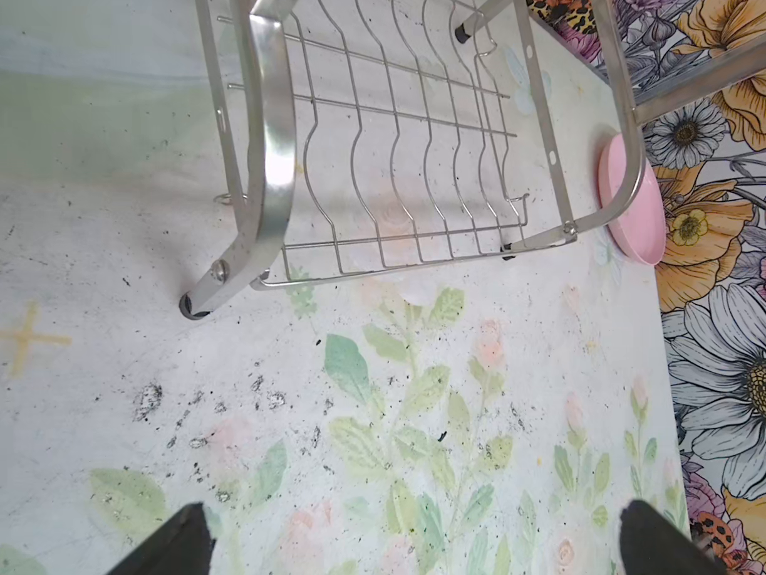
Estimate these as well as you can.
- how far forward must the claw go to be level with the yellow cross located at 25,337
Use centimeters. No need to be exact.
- About 11 centimeters.
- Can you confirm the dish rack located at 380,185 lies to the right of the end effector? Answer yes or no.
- No.
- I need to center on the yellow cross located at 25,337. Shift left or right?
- Left.
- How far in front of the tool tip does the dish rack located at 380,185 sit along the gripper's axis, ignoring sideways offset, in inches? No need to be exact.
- About 11 inches.
